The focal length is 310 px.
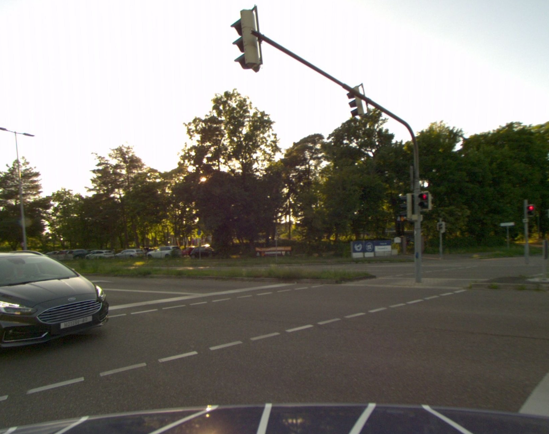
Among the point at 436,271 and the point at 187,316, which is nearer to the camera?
the point at 187,316

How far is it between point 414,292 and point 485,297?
1.76 meters

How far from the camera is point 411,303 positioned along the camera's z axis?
7.70 metres

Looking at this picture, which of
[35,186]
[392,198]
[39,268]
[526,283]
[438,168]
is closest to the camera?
[39,268]

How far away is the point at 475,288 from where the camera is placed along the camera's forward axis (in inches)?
350

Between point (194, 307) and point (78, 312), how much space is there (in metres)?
3.49

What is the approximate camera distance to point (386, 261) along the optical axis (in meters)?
24.3

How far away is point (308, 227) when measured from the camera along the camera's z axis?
2906 cm

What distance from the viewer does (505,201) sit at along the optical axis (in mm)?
35951

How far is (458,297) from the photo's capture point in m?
8.25

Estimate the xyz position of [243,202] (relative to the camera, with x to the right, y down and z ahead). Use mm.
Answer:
(-3023, -1308, 29857)

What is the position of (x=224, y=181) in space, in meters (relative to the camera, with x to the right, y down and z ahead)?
(-4.93, -3.38, 30.43)

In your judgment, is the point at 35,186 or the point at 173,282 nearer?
the point at 173,282

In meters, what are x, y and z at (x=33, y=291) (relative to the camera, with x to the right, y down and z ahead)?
(-4.15, 1.28, 5.08)

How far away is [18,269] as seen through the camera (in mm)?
5794

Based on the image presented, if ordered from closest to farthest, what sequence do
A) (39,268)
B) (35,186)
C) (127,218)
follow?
(39,268)
(35,186)
(127,218)

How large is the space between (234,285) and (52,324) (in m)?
7.72

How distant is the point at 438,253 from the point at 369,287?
25.2 m

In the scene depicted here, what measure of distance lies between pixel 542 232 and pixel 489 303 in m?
54.1

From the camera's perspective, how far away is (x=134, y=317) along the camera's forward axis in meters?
7.30

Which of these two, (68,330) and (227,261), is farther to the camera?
(227,261)

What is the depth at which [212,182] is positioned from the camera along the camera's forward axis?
31.3m

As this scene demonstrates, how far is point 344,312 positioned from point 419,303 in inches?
86.2
